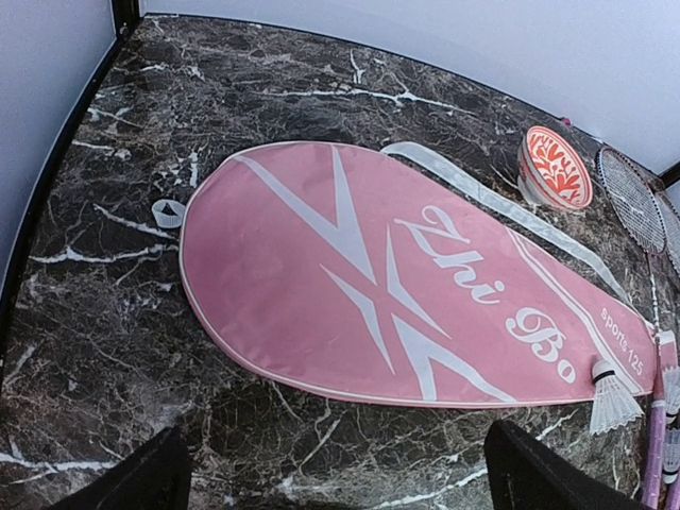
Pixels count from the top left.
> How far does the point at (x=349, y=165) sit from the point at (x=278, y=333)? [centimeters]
Approximately 15.7 cm
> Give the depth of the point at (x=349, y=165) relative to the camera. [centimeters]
Approximately 31.4 cm
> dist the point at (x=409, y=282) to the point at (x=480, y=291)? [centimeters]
Approximately 7.5 cm
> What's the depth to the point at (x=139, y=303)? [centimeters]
Approximately 24.3 cm
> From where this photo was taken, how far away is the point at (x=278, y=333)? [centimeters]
Approximately 25.2 cm
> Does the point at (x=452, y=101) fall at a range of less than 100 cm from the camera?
Yep
